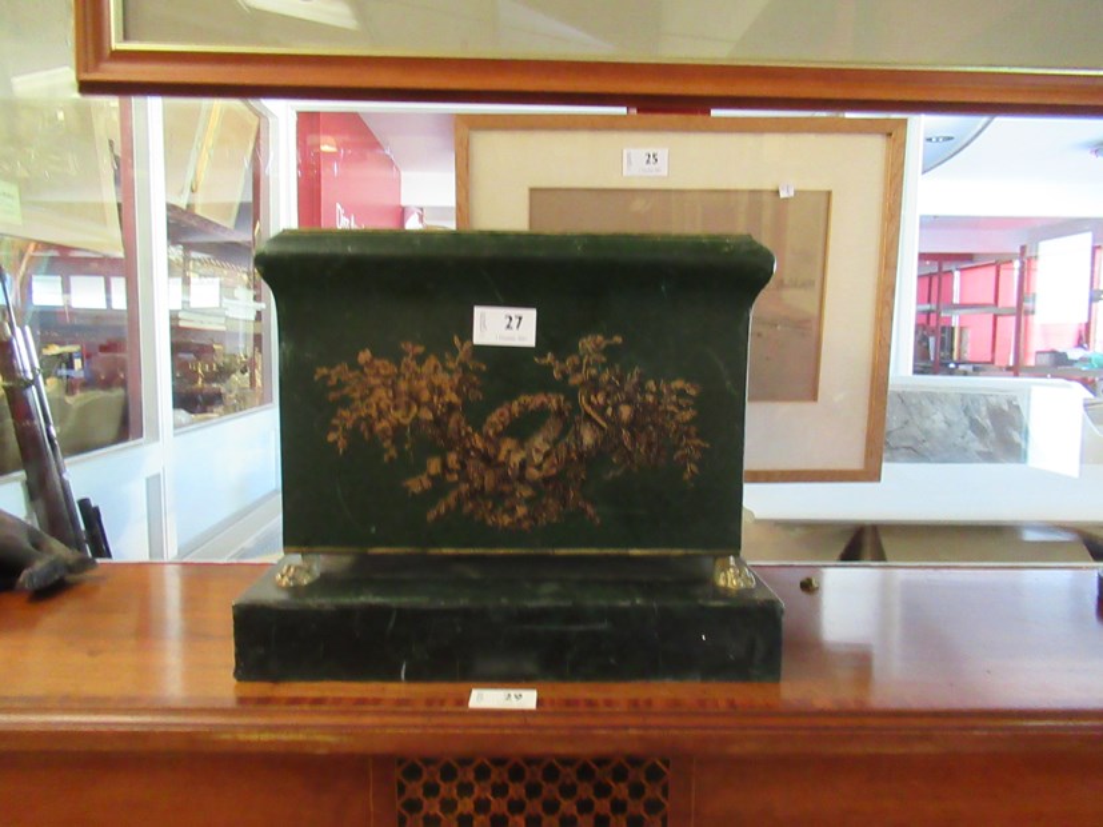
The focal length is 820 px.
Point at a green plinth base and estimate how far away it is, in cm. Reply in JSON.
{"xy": [510, 623], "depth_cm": 60.5}
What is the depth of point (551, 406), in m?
0.622
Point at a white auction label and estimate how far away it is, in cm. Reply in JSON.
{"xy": [502, 699], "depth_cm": 58.2}
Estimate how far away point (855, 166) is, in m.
0.866
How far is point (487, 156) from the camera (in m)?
0.851
